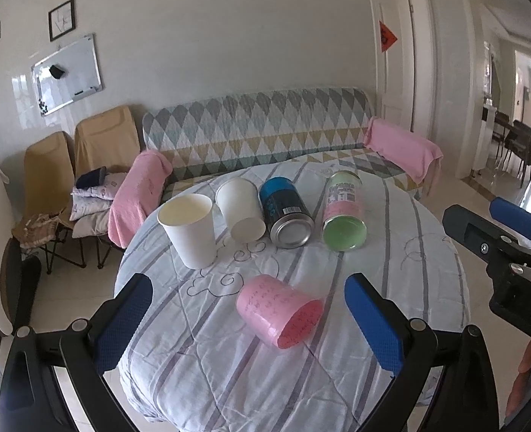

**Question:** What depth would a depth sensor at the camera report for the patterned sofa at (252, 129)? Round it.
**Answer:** It's 53 inches away.

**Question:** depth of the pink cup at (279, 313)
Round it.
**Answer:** Roughly 8 inches.

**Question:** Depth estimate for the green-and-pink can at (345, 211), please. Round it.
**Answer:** Depth: 12 inches.

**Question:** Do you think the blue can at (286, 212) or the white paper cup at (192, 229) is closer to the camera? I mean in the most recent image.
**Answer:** The white paper cup, I think.

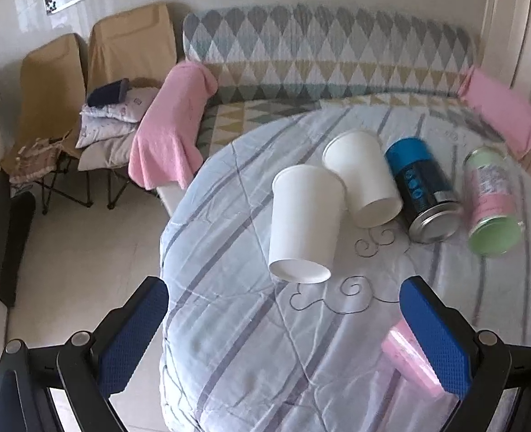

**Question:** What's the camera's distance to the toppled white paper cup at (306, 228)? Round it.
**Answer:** Approximately 9 inches.

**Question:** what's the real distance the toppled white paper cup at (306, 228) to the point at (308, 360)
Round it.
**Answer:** That's roughly 4 inches.

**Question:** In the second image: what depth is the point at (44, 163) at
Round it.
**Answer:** Its depth is about 41 inches.

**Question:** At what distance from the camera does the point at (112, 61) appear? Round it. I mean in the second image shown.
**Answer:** The point at (112, 61) sits about 45 inches away.

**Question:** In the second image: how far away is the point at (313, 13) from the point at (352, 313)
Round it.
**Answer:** Around 53 inches, point to point.

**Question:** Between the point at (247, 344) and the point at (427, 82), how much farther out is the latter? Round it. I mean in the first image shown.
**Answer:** 61 inches farther.

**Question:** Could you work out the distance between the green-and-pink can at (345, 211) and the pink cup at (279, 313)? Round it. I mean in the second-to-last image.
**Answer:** About 7 inches apart.

